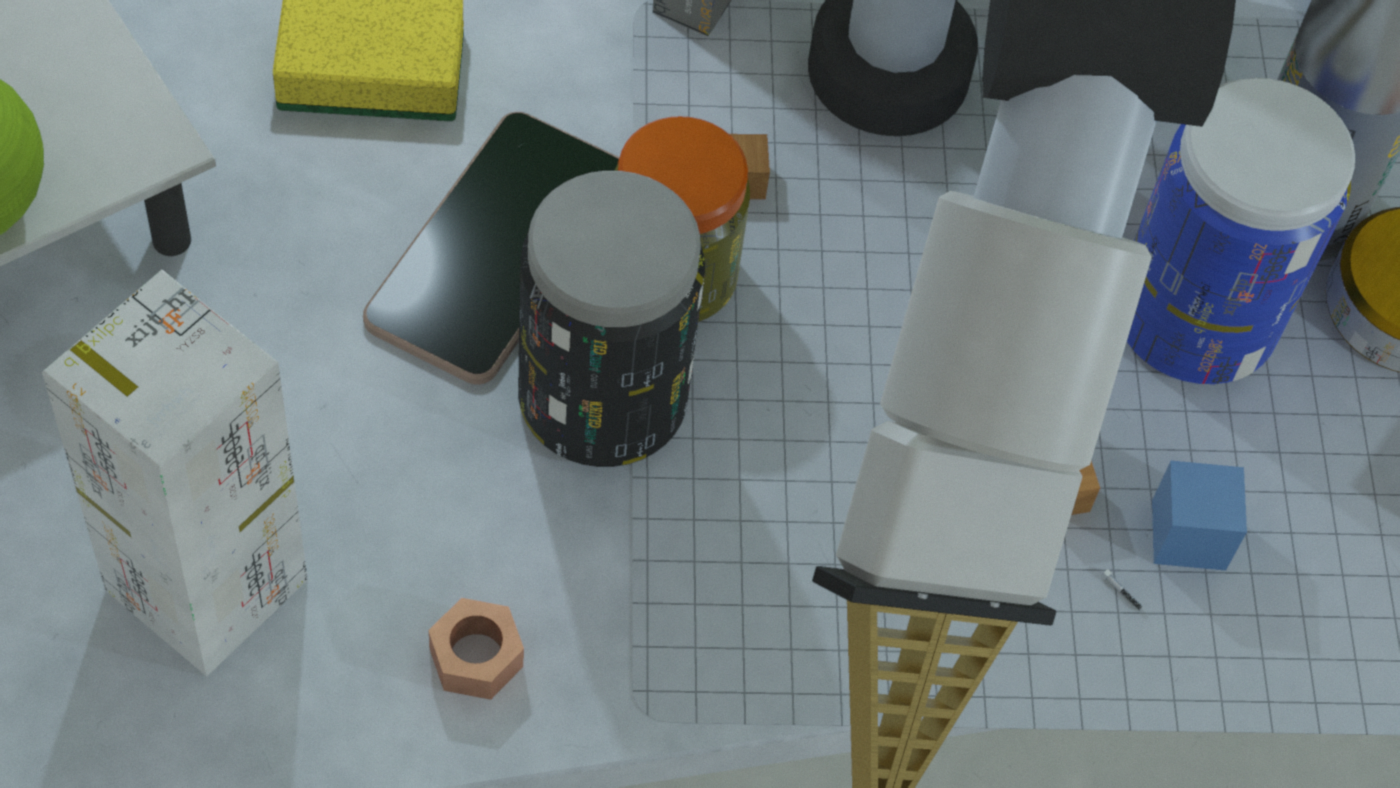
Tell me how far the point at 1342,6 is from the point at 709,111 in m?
0.33

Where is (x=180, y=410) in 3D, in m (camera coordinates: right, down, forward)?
(-0.206, 0.007, 1.025)

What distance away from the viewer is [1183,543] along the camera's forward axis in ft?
4.02

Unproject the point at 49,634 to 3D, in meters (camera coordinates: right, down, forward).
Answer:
(-0.298, 0.110, 1.187)

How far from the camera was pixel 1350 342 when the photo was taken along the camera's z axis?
1311mm

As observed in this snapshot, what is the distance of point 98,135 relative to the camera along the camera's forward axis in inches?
48.07

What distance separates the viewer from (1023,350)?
837mm

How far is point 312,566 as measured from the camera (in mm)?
1214

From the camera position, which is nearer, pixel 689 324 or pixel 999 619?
pixel 999 619

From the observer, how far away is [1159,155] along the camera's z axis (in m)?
1.37

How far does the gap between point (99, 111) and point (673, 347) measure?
301mm

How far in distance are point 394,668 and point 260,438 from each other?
0.17 meters

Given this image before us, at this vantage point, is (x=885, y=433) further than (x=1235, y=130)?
No

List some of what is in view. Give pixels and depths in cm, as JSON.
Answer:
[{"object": "box", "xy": [182, 469], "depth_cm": 102.9}, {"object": "block", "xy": [1199, 515], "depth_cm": 121.4}]

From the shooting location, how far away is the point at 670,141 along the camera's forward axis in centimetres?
123.4

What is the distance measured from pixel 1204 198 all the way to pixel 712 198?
0.747ft

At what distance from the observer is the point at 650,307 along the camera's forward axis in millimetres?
1134

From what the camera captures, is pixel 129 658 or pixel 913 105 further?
pixel 913 105
